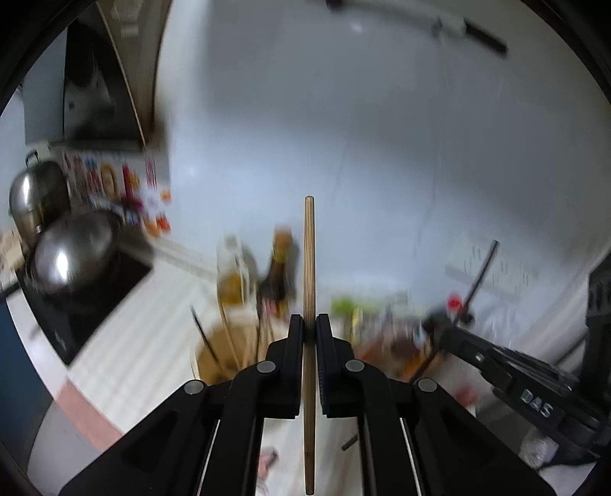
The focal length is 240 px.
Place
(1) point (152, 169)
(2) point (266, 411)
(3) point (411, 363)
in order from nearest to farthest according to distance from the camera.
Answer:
1. (2) point (266, 411)
2. (3) point (411, 363)
3. (1) point (152, 169)

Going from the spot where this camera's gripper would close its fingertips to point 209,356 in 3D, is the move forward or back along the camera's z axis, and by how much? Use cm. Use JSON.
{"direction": "forward", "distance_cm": 15.2}

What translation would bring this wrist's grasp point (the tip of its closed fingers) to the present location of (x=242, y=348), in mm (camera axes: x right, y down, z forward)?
(-100, 105, 208)

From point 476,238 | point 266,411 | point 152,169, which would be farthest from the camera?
point 152,169

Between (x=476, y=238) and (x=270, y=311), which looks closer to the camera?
(x=476, y=238)

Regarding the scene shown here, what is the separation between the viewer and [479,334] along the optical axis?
35.3cm

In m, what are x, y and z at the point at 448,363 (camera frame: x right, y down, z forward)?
(0.304, 0.224, 0.400)

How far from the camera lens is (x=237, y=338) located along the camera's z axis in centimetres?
32.8

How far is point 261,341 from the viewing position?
13.36 inches

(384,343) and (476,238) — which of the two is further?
(384,343)

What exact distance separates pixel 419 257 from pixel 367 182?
0.19m

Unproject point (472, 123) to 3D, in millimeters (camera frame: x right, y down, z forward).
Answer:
(270, -223, 264)

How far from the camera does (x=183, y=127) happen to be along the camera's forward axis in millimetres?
396

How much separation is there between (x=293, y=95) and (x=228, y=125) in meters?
0.14

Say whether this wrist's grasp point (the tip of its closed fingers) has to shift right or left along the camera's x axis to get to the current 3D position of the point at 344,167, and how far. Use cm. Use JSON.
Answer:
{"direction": "right", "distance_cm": 6.5}

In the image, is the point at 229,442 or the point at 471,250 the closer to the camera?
the point at 229,442

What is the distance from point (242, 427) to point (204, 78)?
516 mm

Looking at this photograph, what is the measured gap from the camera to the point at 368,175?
376 millimetres

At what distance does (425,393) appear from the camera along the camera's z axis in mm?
62

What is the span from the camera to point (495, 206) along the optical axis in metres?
0.33

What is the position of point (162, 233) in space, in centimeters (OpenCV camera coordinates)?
(-43.0, -7.7, 60.3)

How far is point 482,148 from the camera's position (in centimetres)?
28.1

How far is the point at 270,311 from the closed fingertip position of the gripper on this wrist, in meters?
0.42

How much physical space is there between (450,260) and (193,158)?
1.934 feet

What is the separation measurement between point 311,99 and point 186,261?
1.764ft

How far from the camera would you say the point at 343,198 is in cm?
41.4

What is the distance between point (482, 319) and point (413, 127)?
0.40 metres
